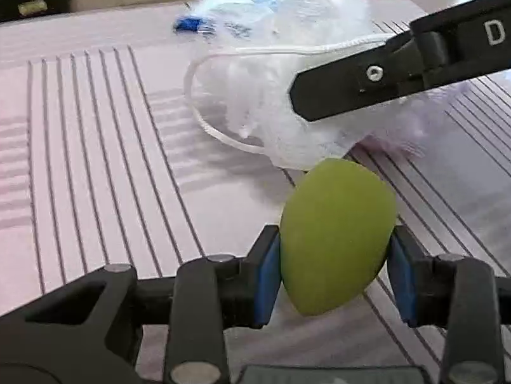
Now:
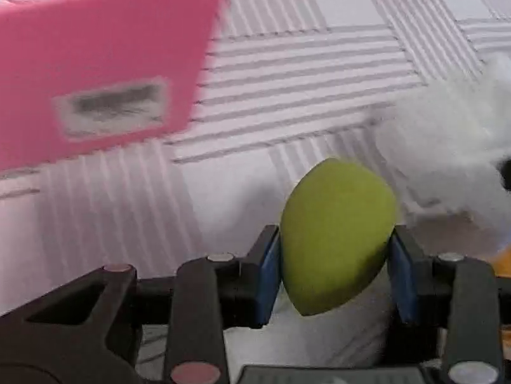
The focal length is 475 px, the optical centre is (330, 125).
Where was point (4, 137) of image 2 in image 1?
out of view
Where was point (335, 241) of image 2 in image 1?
moved
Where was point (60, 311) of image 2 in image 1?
on the gripper
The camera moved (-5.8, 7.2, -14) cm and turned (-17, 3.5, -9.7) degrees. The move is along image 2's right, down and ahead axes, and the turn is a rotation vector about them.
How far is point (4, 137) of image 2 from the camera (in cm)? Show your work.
Match in image 1: out of view, so can't triangulate
Estimated depth ~ 17.3 cm
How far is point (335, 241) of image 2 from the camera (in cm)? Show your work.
Match in image 1: it moved, so can't triangulate
Estimated depth ~ 13.4 cm
